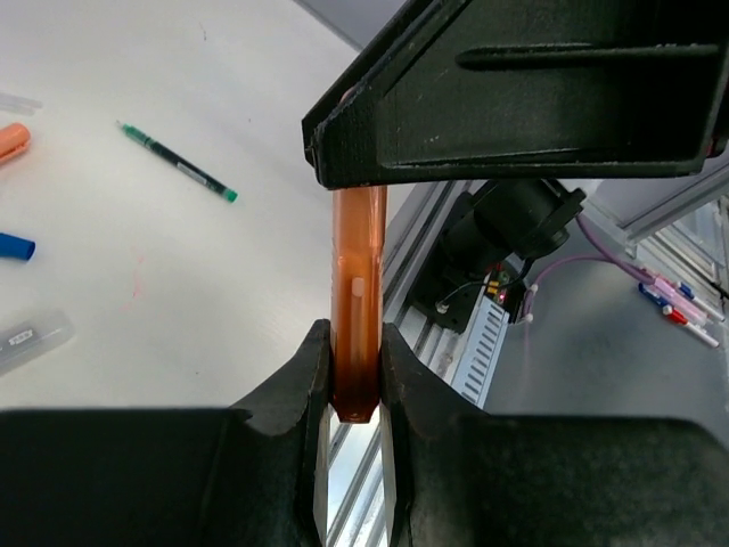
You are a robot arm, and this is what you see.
Tell me the distance from the viewpoint to the surface at column 563, row 442. (in centimeters) 3.3
What is the direct line distance between the surface at column 539, row 32 and the surface at column 193, row 114, in centimeters? 42.7
What's the depth to the surface at column 265, row 268, in centimeters? 39.6
between the surface at column 22, row 399 and the surface at column 193, row 114 which is further from camera surface at column 193, row 114
Is it the case that the surface at column 485, row 54 is closer to the camera than the surface at column 346, row 347? Write 1 for yes and 0 for no. 1
How far does the camera sit from the surface at column 539, row 32, in centimeters? 8.5
